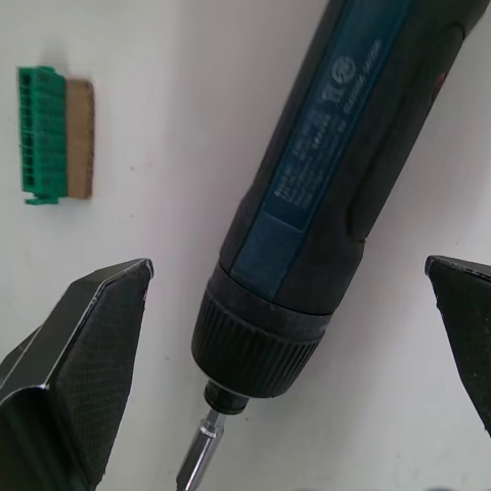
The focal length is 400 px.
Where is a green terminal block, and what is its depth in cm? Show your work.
Position in the image: (43, 101)
Endpoints: (41, 66), (46, 202)
Span in pixels = sqrt((46 - 41)^2 + (202 - 66)^2) = 136 px
Actual span ≈ 5.0 cm
Distance from the camera = focal length * actual span / span in pixels = 400 * 5.0 / 136 = 14.7 cm
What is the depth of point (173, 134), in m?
0.149
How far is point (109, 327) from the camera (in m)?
0.075
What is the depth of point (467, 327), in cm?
8.4
